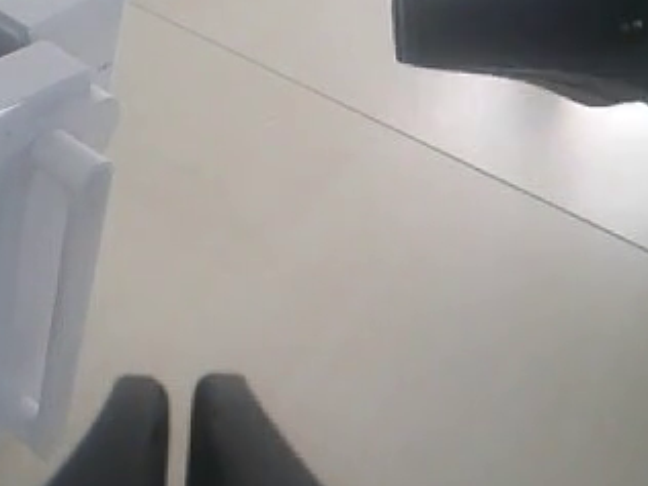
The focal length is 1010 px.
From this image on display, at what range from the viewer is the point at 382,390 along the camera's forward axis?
0.66 m

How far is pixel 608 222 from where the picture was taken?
85.9 cm

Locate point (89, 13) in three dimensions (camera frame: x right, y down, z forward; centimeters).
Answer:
(-10.6, -10.4, 44.6)

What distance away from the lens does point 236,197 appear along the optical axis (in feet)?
2.55

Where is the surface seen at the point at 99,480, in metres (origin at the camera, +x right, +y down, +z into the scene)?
(-0.020, 0.021, 0.088)

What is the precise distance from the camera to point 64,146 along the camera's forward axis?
0.41 metres

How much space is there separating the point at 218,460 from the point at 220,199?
2.244 ft

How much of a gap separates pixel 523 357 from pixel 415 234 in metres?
0.13

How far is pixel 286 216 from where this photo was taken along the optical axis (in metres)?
0.77

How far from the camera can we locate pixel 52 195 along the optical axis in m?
0.42

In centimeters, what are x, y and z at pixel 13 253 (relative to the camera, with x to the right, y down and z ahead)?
(-13.8, 0.5, 43.8)

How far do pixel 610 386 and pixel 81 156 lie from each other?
0.44 m

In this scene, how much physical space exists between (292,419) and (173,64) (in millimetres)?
405

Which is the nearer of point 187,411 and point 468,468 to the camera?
point 187,411

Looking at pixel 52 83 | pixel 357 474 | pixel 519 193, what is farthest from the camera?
pixel 519 193

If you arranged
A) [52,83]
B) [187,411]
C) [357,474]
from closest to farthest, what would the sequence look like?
[187,411] → [52,83] → [357,474]

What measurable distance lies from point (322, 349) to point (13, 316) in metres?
0.26

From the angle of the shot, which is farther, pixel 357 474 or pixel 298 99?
pixel 298 99

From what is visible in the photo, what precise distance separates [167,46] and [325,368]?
1.311 feet

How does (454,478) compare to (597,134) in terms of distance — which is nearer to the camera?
(454,478)

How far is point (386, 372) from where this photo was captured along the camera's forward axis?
675 mm

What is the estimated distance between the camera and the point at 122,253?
702 mm

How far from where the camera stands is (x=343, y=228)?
0.78 m
